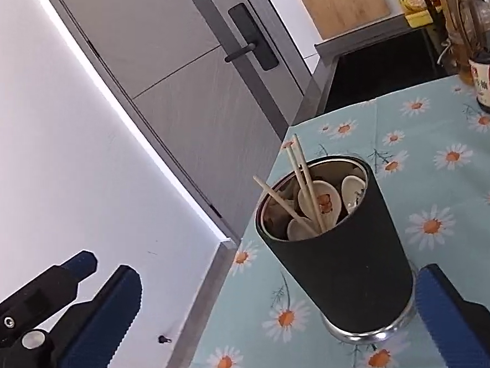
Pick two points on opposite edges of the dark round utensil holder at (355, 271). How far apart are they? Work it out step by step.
Actual size ≈ 9.6 cm
Edge pixels: (300, 285), (391, 218)
Size in the image = √((391 - 300)² + (285 - 218)²) = 113 px
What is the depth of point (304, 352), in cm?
34.1
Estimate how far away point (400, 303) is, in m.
0.30
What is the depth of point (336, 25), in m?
1.05
